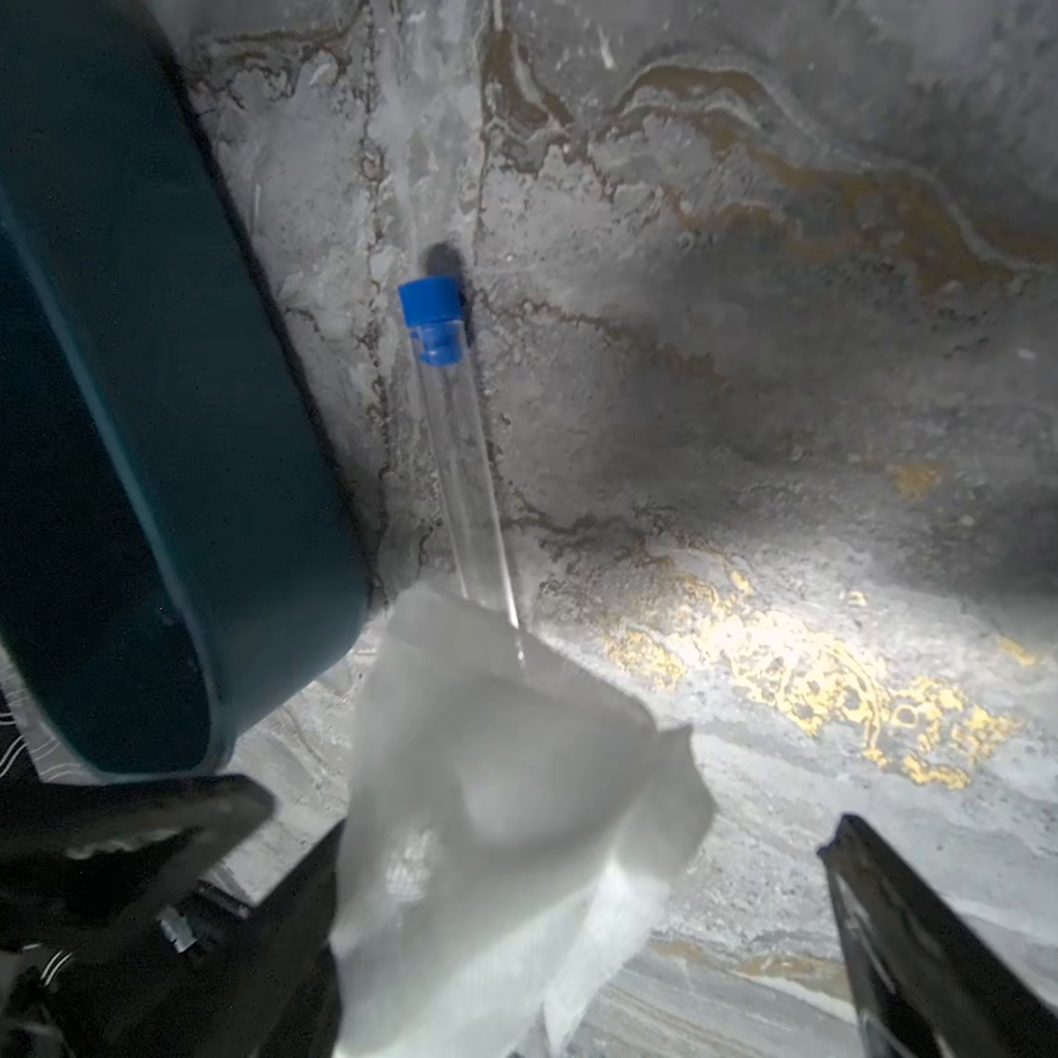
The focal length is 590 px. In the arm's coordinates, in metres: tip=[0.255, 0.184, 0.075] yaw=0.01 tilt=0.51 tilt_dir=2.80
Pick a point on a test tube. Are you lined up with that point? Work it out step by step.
Test tube: pixel (433, 306)
Spot straight below the gripper: (733, 656)
Error right in the image ≈ -0.081 m
Error up in the image ≈ 0.081 m
Image right, in the arm's axes = (cos(yaw), sin(yaw)) = (cos(0.01), sin(0.01)) = (1.000, 0.010)
Image up, in the arm's axes = (-sin(yaw), cos(yaw)) = (-0.010, 1.000)
Move = error right × image right + error up × image up = -0.081 × (1.000, 0.010) + 0.081 × (-0.010, 1.000) = (-0.082, 0.080) m
Goal = tip + move = (0.255, 0.184) + (-0.082, 0.080) = (0.173, 0.264) m
Distance to move = √((-0.082)² + 0.080²) = 0.115 m
Lined up (within 0.02 m)? 0.115 ≥ 0.02, so no
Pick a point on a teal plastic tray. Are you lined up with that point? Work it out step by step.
Teal plastic tray: pixel (27, 248)
Spot straight below the gripper: (733, 656)
Error right in the image ≈ -0.158 m
Error up in the image ≈ 0.093 m
Image right, in the arm's axes = (cos(yaw), sin(yaw)) = (cos(0.01), sin(0.01)) = (1.000, 0.010)
Image up, in the arm's axes = (-sin(yaw), cos(yaw)) = (-0.010, 1.000)
Move = error right × image right + error up × image up = -0.158 × (1.000, 0.010) + 0.093 × (-0.010, 1.000) = (-0.159, 0.091) m
Goal = tip + move = (0.255, 0.184) + (-0.159, 0.091) = (0.096, 0.275) m
Distance to move = √((-0.159)² + 0.091²) = 0.183 m
Lined up (within 0.02 m)? 0.183 ≥ 0.02, so no
